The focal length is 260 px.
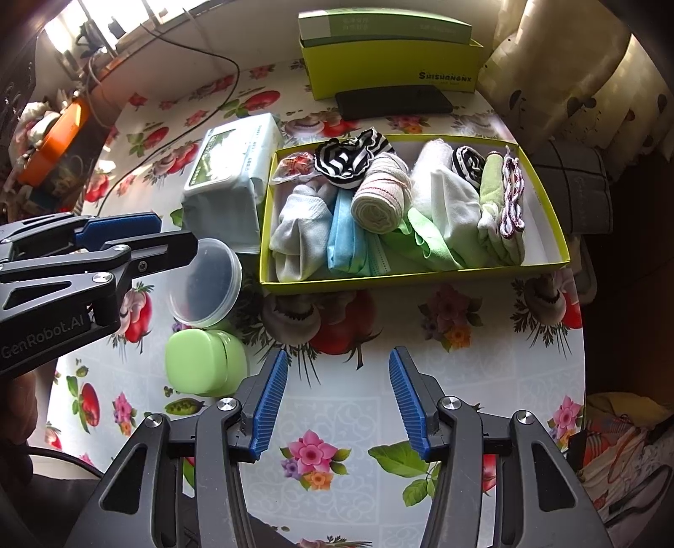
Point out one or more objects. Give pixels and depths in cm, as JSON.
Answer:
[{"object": "yellow-green box", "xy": [413, 278], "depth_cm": 19.2}]

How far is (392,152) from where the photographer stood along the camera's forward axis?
0.230 m

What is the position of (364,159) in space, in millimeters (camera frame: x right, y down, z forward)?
(24, -113, 210)

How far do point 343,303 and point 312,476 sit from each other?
0.155 meters

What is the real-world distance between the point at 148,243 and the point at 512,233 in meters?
0.221

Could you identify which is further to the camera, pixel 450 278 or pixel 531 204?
pixel 531 204

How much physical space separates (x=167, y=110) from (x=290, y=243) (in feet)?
1.844

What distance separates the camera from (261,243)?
219mm

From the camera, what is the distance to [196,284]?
18.0 centimetres

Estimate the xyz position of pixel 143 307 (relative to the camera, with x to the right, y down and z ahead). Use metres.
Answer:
(-0.232, 0.025, 0.248)

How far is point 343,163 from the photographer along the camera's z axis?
0.213 m

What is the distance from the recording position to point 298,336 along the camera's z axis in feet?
0.709

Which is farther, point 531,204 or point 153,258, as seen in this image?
point 531,204

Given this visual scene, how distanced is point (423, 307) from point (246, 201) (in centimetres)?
17.6

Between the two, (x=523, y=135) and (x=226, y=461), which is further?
(x=523, y=135)

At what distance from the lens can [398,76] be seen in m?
0.287

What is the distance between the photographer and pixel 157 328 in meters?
0.237

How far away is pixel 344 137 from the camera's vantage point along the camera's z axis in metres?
0.284
